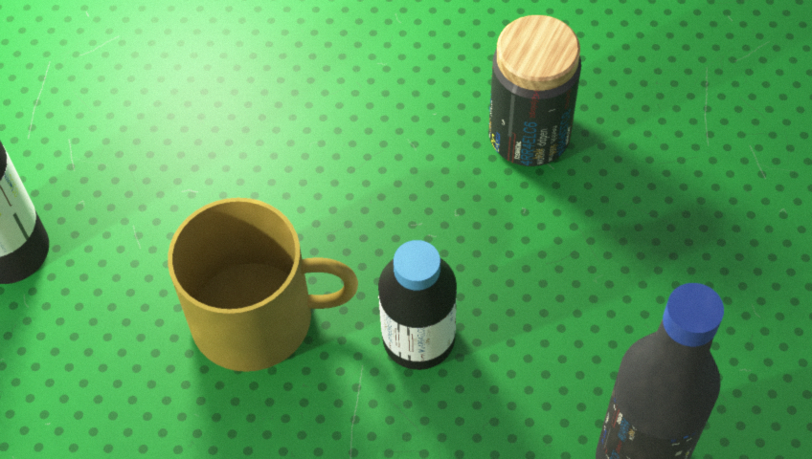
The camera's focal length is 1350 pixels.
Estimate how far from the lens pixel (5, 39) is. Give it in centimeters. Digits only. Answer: 111.6
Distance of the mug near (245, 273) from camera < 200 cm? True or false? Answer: true
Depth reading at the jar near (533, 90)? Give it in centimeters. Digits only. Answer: 95.9
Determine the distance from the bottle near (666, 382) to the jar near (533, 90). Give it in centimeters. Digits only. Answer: 27.2
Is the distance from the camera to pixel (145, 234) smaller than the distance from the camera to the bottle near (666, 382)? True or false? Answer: false
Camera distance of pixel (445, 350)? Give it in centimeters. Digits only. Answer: 95.2
